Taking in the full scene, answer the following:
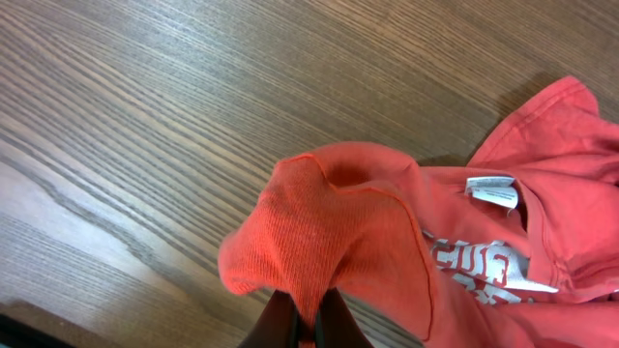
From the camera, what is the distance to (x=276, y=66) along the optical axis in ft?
0.825

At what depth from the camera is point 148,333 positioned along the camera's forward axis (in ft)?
0.900

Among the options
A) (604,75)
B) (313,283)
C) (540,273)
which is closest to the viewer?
(313,283)

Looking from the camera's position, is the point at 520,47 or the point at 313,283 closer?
the point at 313,283

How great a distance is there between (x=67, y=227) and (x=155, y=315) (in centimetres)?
10.6

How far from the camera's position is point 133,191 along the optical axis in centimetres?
26.0

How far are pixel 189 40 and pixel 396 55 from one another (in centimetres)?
16.6

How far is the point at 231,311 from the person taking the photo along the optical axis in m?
0.274

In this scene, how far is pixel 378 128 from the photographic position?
259 mm

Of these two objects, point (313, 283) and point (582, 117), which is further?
point (582, 117)

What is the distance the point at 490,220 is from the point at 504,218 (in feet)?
0.048

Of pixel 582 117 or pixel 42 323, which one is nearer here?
pixel 582 117

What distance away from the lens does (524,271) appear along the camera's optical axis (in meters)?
0.241

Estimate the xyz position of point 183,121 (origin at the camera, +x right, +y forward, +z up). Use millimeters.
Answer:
(-103, 255, 43)

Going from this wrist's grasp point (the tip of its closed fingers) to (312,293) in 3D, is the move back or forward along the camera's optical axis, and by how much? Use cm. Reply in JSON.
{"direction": "back", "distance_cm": 1.8}

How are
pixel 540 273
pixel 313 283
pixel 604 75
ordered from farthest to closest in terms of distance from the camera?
pixel 604 75
pixel 540 273
pixel 313 283

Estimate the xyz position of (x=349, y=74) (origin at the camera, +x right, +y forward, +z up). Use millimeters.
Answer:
(32, 254, 81)

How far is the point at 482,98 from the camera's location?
258 mm

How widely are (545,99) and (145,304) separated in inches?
14.72

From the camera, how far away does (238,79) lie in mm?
252

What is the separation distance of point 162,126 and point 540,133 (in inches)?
12.03

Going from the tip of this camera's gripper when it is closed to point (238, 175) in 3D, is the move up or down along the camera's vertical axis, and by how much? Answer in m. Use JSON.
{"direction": "up", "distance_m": 0.033}

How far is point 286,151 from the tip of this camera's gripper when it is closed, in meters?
0.173

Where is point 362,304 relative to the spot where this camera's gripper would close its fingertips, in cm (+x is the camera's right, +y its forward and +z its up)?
(4.7, 18.1, -8.2)

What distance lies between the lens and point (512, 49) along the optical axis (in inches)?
10.03

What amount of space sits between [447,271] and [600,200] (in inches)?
5.06

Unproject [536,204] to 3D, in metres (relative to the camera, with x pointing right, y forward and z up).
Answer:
(0.171, 0.235, -0.023)
